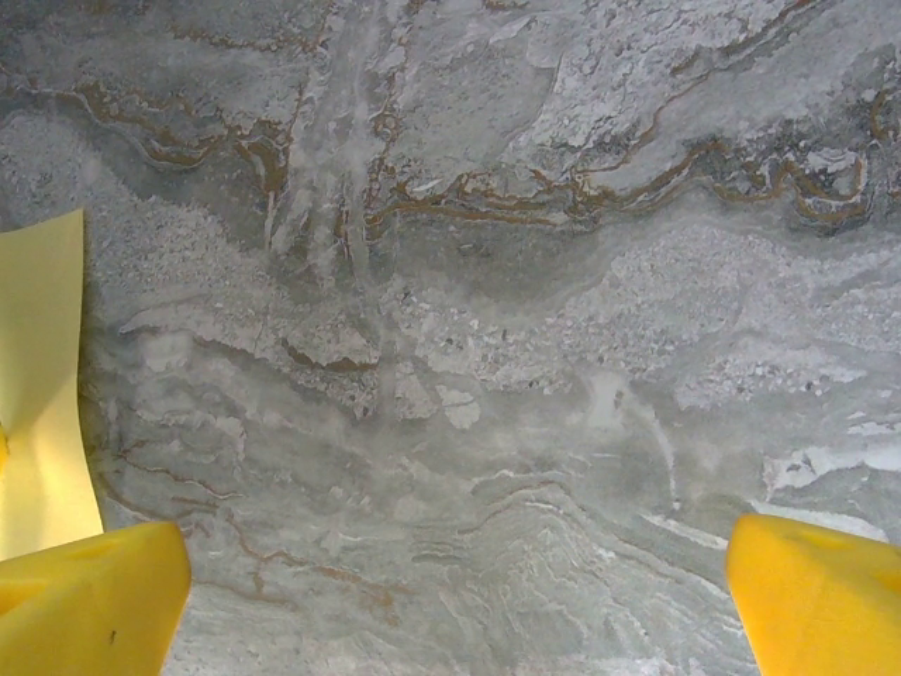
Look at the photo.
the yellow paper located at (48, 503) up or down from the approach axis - down
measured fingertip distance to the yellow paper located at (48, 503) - 23.0 centimetres
